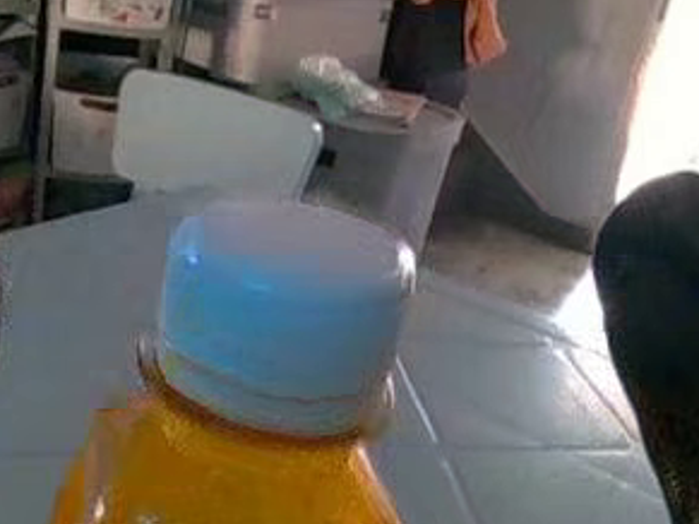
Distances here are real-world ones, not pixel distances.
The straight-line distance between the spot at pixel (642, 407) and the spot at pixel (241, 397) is 3.8 centimetres.
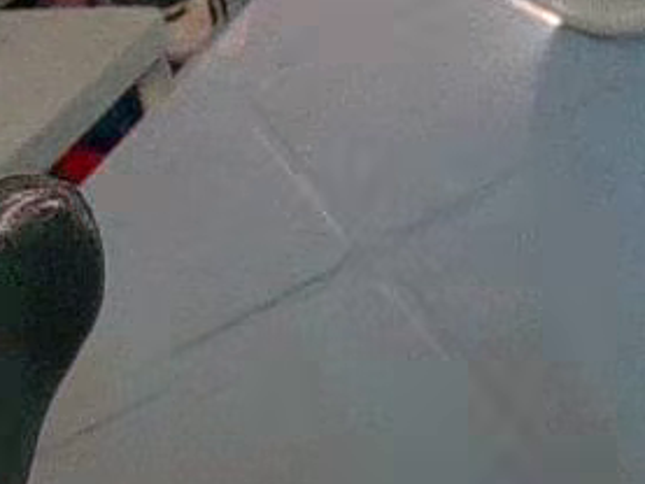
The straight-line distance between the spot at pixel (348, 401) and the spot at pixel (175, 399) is 3.6 centimetres.
